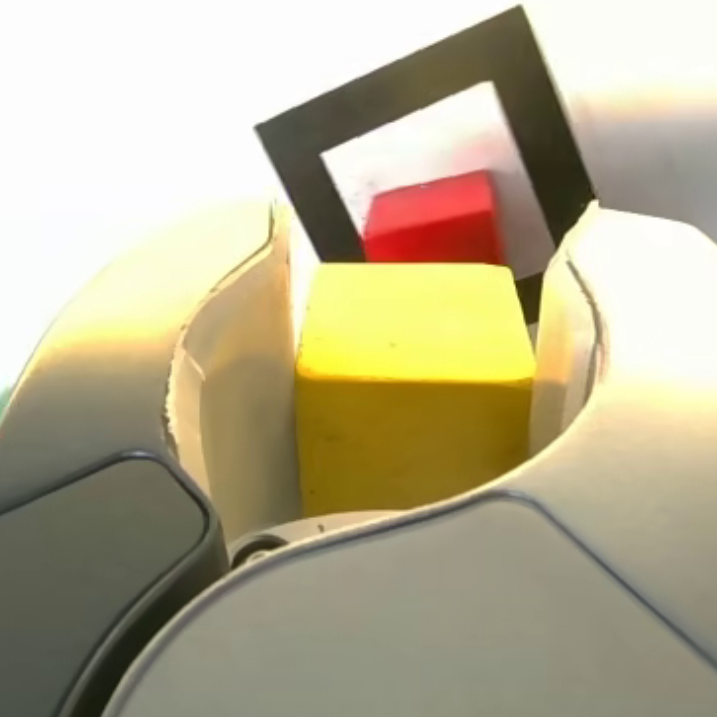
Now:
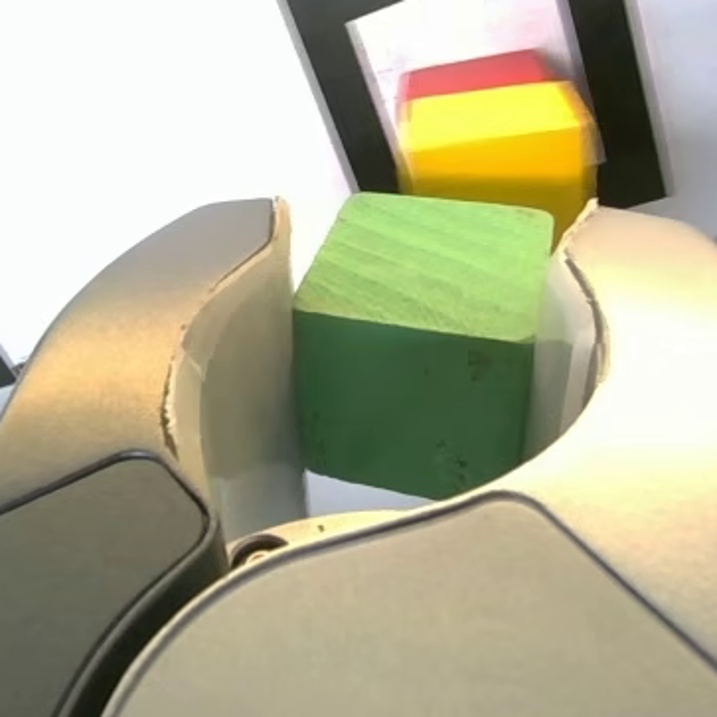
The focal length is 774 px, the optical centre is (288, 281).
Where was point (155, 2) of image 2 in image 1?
[150, 145]
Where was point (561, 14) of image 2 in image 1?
[507, 138]
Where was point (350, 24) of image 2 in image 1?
[324, 155]
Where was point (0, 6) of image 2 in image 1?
[18, 154]
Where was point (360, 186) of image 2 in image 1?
hidden
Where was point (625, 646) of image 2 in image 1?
on the gripper
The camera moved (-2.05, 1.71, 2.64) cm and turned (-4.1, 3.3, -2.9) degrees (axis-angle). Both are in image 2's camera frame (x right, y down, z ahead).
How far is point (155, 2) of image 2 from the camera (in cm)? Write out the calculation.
In image 1: (150, 145)
Lens distortion: small
With the camera's turn undone = (150, 145) rotated by (4.1, -3.3, 2.9) degrees = (110, 77)
Disparity in y = 77 - 2 = 75 px
Pixels from centre = 77 - 281 = -204 px
Depth = (focal length * move down - pixels from centre * move ahead) / disparity = (774 * 1.71 - (-204) * 2.64) / 75 = (1323.54 - (-538.56)) / 75 = 1862.1 / 75 = 24.8 cm
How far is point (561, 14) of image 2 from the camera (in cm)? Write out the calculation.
In image 1: (507, 138)
Lens distortion: small
With the camera's turn undone = (507, 138) rotated by (4.1, -3.3, 2.9) degrees = (471, 93)
Disparity in x = 471 - 561 = -90 px
Pixels from centre = 471 - 288 = 183 px
Depth = (focal length * move right - pixels from centre * move ahead) / disparity = (774 * (-2.05) - 183 * 2.64) / (-90) = (-1586.7 - 483.12) / (-90) = -2069.82 / (-90) = 23.0 cm
